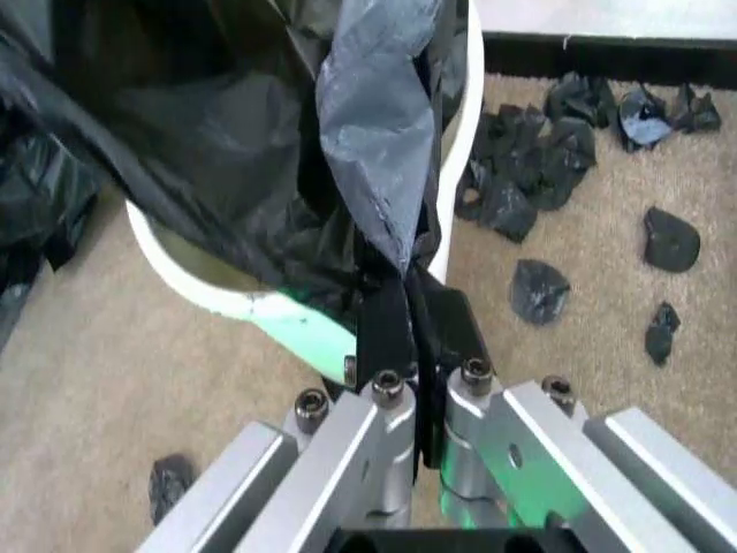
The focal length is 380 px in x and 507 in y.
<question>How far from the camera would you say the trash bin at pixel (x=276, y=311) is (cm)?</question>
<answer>20</answer>
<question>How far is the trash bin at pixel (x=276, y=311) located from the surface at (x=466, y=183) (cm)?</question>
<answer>37</answer>
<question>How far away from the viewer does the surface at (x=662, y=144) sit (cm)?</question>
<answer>47</answer>
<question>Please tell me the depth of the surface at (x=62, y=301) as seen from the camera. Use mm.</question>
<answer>586</answer>
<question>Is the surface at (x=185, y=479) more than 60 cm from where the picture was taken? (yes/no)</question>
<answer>No</answer>
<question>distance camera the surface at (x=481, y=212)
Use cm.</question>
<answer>48</answer>
